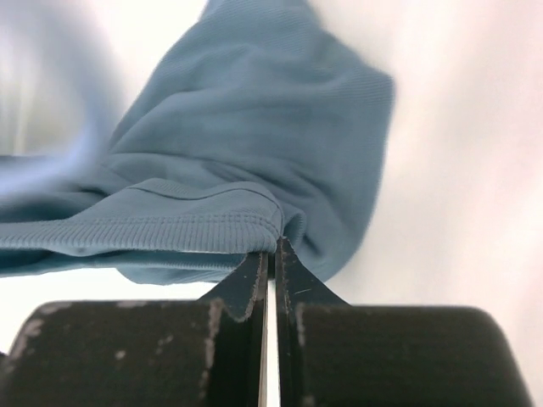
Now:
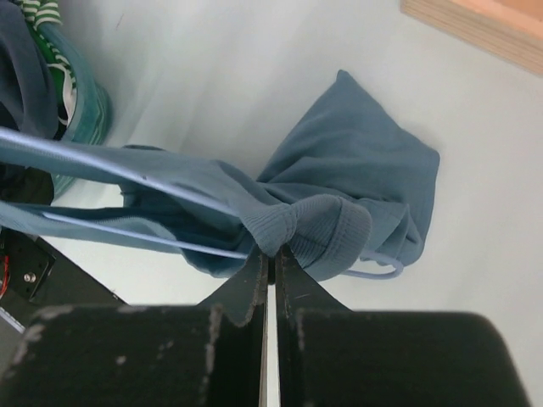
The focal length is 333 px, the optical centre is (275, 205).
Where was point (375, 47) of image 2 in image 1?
out of view
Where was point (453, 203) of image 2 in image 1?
[480, 87]
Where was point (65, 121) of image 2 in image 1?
out of view
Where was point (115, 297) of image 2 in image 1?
hidden
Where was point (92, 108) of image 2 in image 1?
out of view
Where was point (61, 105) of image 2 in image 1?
out of view
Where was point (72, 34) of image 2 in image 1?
out of view
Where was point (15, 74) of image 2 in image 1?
out of view
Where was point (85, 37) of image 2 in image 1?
out of view
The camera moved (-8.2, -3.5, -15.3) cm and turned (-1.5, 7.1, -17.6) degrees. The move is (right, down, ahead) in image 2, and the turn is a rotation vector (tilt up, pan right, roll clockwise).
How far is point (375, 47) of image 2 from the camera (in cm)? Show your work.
Match in image 1: out of view, so can't triangulate
Depth ≈ 37.5 cm
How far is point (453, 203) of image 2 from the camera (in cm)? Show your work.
Match in image 1: (480, 87)
Lens distortion: small
Corrected for the turn = (480, 87) rotated by (1.5, -7.1, 17.6) degrees = (453, 143)
Parallax in y = 143 - 203 = -60 px
Pixels from centre = 143 - 205 = -62 px
Depth = (focal length × move down - pixels from centre × move ahead) / parallax = (333 × (-3.5) - (-62) × (-15.3)) / (-60) = (-1165.5 - 948.6) / (-60) = -2114.1 / (-60) = 35.2 cm
